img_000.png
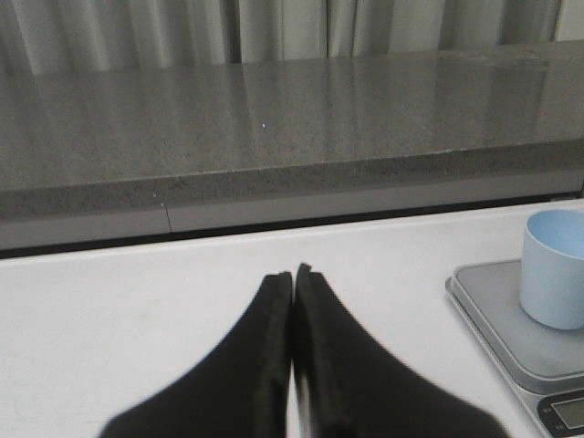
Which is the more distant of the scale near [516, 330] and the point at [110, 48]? The point at [110, 48].
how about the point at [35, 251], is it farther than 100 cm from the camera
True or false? False.
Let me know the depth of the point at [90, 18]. 100 cm.
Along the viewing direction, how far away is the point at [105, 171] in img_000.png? 57 cm.
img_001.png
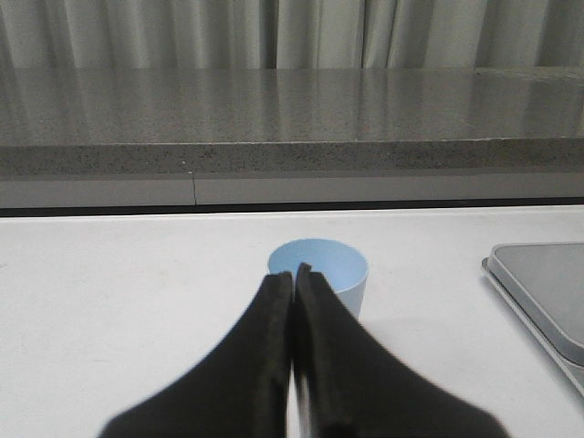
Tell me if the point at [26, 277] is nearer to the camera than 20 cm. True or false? False.
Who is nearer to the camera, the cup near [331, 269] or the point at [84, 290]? The cup near [331, 269].
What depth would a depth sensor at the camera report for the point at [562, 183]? 61 cm.
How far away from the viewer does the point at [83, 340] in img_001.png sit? 37 cm.
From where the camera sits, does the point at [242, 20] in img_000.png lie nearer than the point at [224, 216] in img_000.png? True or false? False.
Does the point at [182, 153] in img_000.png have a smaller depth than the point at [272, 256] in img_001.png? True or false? False.
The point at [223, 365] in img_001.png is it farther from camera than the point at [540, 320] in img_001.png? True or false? False.
